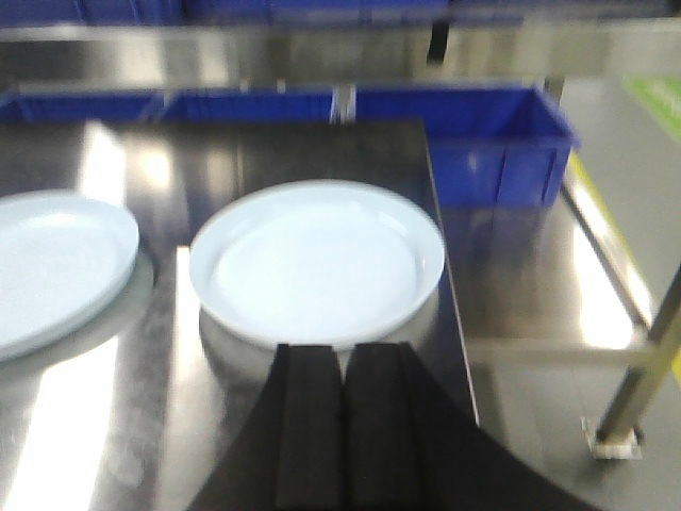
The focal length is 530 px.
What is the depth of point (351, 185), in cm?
49.0
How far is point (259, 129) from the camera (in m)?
0.594
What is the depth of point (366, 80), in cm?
57.5
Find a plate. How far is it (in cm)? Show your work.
Pixel: (305, 261)
Edges: (191, 261), (443, 265)
Apparent span = sqrt((443 - 191)**2 + (265 - 261)**2) = 252 px
Real span ~ 17.9 cm
Distance from the camera = focal length * real span / apparent span = 530 * 17.9 / 252 = 37.6 cm
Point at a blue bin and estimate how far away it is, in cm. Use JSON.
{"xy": [502, 132], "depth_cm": 131.3}
